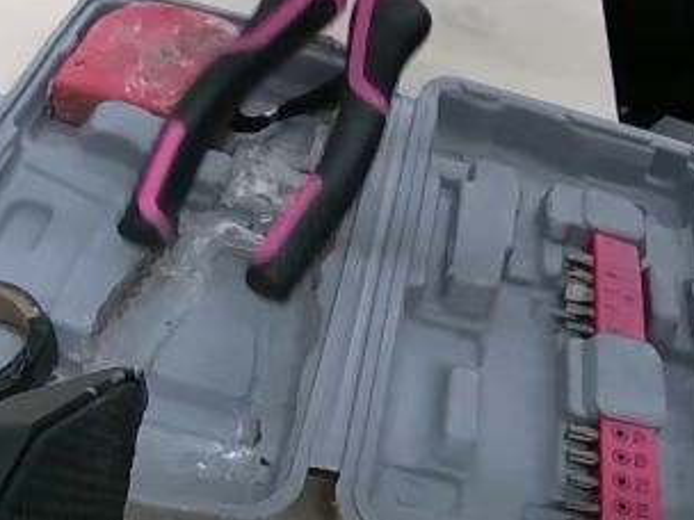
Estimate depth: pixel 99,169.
I'd say 28.6 cm.

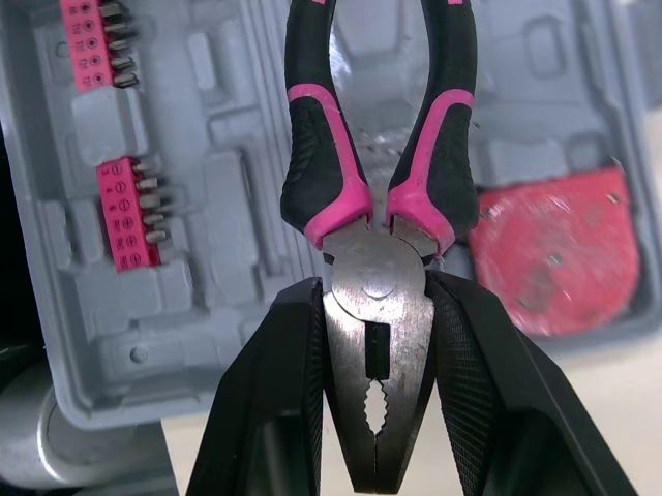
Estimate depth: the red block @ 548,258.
I'd say 14.8 cm.

